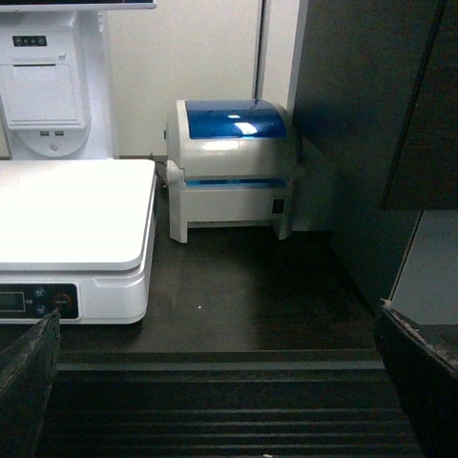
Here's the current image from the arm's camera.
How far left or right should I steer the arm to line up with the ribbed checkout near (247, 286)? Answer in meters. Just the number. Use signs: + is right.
+0.07
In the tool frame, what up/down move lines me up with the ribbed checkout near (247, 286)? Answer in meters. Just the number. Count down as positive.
+0.21
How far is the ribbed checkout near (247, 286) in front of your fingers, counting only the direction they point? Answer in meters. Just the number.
0.29
